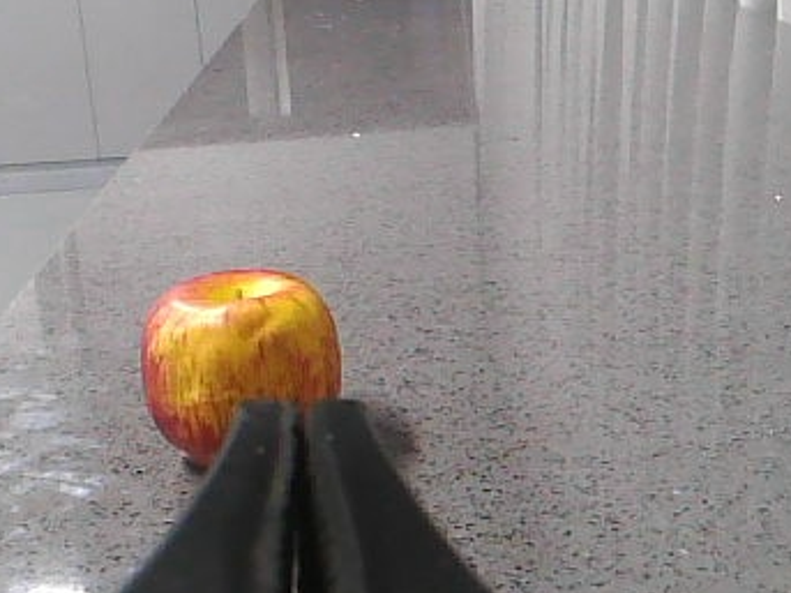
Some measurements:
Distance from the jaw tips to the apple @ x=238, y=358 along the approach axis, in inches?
9.3 in.
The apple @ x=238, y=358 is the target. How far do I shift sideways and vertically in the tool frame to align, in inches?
Left: 0.7 in, then down: 4.6 in.
